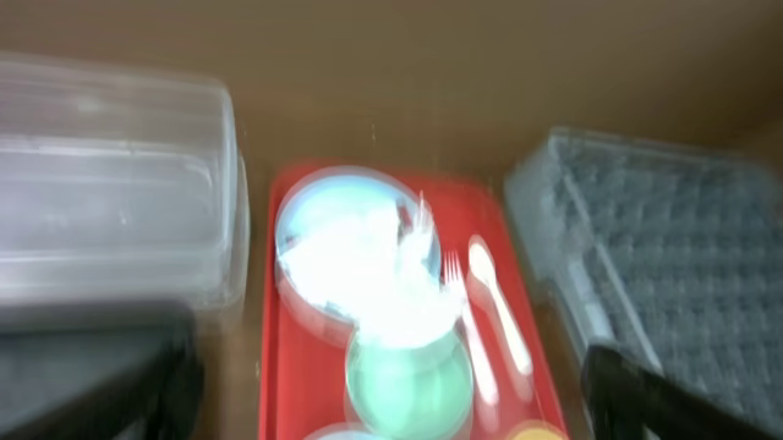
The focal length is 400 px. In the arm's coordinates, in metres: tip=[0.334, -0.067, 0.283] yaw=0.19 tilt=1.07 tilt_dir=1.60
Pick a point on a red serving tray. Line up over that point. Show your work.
Red serving tray: at (302, 362)
Going straight down, the gripper lands: below the picture
Offset right in the picture ≈ 0.004 m
Offset up in the picture ≈ 0.070 m
Picture right, in the arm's axes = (cos(yaw), sin(yaw)) = (cos(0.19), sin(0.19)) = (0.982, 0.189)
Picture up, in the arm's axes = (-sin(yaw), cos(yaw)) = (-0.189, 0.982)
Move = offset right · picture right + offset up · picture up = 0.004 · (0.982, 0.189) + 0.070 · (-0.189, 0.982) = (-0.009, 0.069) m
Goal = tip + move = (0.334, -0.067) + (-0.009, 0.069) = (0.325, 0.002) m
Length of the move = √((-0.009)² + 0.069²) = 0.070 m
Already lined up (within 0.02 m)? 0.070 ≥ 0.02, so no
